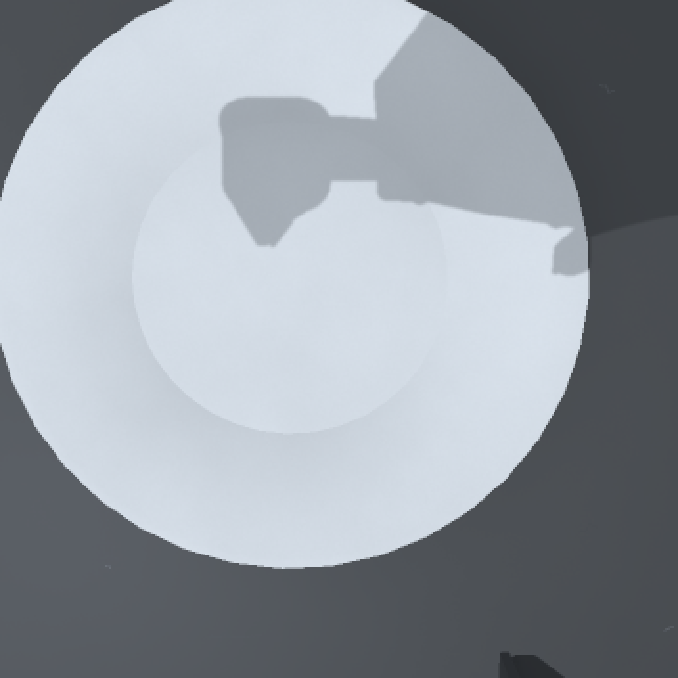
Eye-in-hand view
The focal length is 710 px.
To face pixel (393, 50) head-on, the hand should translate one inch to the right and four inches up.
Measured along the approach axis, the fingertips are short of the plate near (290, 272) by four inches.
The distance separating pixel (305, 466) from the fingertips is four inches.
